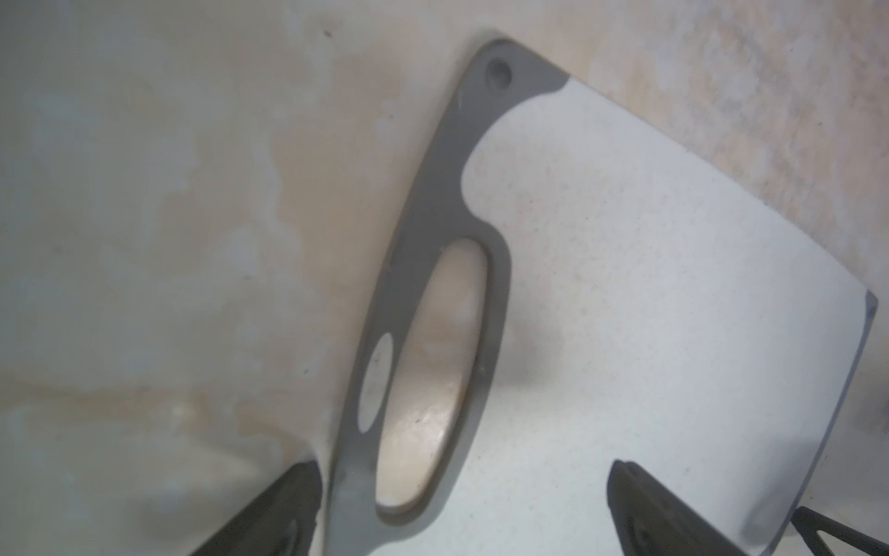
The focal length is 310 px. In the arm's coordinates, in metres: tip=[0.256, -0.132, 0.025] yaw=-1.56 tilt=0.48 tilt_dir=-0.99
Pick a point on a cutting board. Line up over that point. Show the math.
Cutting board: at (674, 323)
Where the gripper would land: (441, 444)
Offset right in the image: about 0.107 m
Offset up in the image: about 0.027 m
Image right, in the arm's axes = (cos(yaw), sin(yaw)) = (cos(-1.56), sin(-1.56)) = (0.011, -1.000)
Image up, in the arm's axes = (-sin(yaw), cos(yaw)) = (1.000, 0.011)
Move = offset right * image right + offset up * image up = 0.107 * (0.011, -1.000) + 0.027 * (1.000, 0.011) = (0.028, -0.107) m
Target = tip + move = (0.256, -0.132) + (0.028, -0.107) = (0.284, -0.239) m
Length of the move = sqrt(0.028^2 + (-0.107)^2) = 0.111 m
Lined up to begin with (within 0.02 m)? 0.111 >= 0.02, so no
